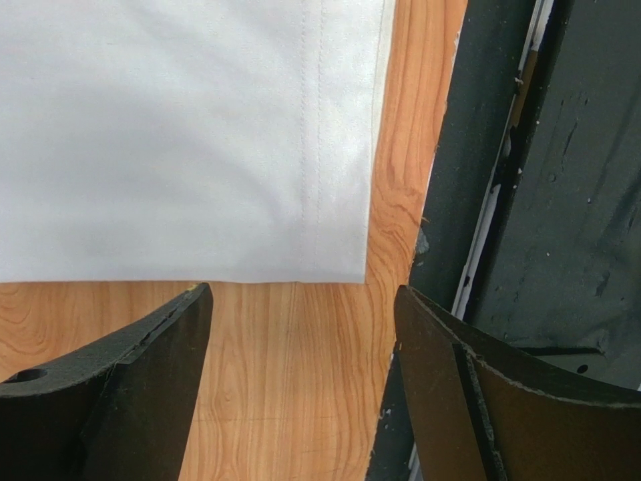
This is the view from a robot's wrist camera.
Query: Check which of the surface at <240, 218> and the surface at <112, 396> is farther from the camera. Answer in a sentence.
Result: Of the surface at <240, 218> and the surface at <112, 396>, the more distant from the viewpoint is the surface at <240, 218>.
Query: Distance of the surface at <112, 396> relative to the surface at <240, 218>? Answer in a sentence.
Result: The real-world distance between the surface at <240, 218> and the surface at <112, 396> is approximately 10.5cm.
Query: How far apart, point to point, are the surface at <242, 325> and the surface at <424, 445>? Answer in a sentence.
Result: The surface at <242, 325> and the surface at <424, 445> sit about 10.2cm from each other.
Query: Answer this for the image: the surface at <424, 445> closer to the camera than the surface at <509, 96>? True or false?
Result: True.
